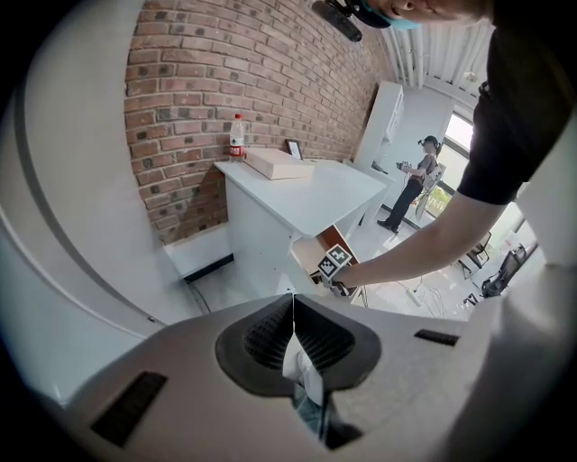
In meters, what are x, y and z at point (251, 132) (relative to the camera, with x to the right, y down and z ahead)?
(-0.205, -0.527, 0.630)

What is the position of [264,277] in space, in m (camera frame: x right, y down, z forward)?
(-0.130, 0.251, 0.675)

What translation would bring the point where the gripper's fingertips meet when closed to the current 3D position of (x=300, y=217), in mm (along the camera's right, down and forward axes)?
(22, -87, 264)

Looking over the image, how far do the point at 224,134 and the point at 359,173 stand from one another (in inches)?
44.30

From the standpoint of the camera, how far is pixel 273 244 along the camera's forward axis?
1.597 feet

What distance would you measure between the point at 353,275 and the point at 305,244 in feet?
1.100

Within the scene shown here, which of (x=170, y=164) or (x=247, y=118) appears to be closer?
(x=170, y=164)

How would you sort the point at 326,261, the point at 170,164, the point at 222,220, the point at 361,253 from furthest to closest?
1. the point at 361,253
2. the point at 222,220
3. the point at 170,164
4. the point at 326,261

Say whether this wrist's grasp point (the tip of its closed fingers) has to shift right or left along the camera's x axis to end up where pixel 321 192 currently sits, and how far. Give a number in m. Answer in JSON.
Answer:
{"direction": "right", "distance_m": 0.121}

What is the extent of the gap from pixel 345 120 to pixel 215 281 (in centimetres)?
189.0

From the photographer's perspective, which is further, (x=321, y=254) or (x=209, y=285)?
(x=209, y=285)

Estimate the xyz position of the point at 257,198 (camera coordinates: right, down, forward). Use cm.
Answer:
(-10.1, -9.7, 41.0)

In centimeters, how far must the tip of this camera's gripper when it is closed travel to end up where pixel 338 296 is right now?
38.4

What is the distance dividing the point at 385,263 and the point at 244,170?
614mm

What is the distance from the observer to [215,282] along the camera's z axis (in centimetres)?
88.5

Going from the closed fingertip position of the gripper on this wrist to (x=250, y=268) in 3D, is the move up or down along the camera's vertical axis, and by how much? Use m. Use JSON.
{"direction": "down", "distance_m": 0.186}

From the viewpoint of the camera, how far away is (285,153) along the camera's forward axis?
70.9 centimetres

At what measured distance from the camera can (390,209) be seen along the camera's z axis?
8.335 ft

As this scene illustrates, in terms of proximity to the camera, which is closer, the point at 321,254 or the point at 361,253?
the point at 321,254

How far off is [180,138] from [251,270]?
30.04 inches

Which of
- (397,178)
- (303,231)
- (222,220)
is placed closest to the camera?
(303,231)

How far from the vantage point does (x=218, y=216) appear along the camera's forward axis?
794mm

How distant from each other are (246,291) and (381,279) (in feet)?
2.883

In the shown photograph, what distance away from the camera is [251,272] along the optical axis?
80.8cm

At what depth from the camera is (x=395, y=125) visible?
1468 millimetres

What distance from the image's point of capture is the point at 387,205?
2.563 metres

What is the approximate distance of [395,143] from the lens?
1949mm
